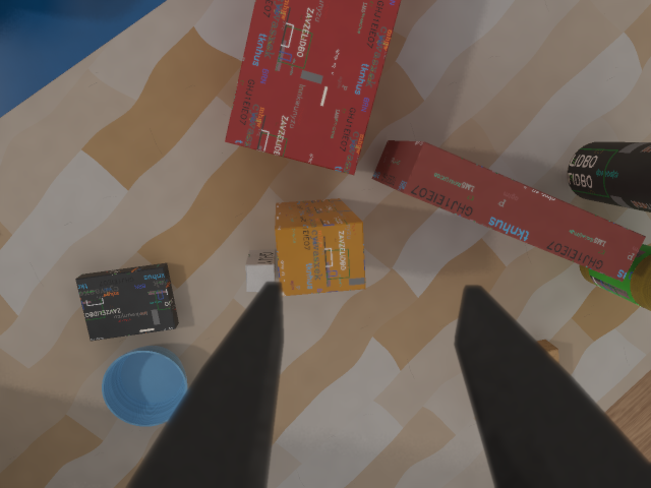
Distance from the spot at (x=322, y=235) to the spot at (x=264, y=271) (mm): 94 millimetres
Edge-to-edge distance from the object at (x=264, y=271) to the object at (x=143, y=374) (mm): 96 millimetres
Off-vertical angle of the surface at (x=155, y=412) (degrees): 16 degrees
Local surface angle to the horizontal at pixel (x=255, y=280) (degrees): 0 degrees
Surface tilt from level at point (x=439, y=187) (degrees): 0 degrees
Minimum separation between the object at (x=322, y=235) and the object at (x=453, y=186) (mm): 33 millimetres
